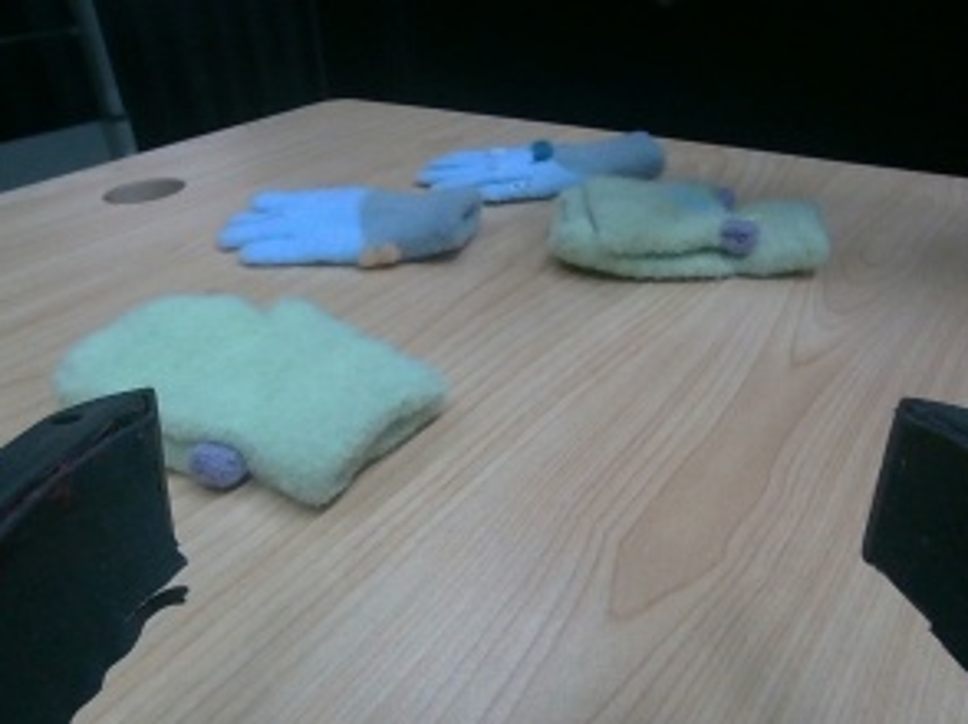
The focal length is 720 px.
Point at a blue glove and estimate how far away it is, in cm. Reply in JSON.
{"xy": [347, 225], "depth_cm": 34.0}
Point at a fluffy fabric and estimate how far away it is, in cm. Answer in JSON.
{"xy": [278, 386], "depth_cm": 20.9}
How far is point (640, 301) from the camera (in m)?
0.283
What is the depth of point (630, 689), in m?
0.143
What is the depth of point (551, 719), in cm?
13.9
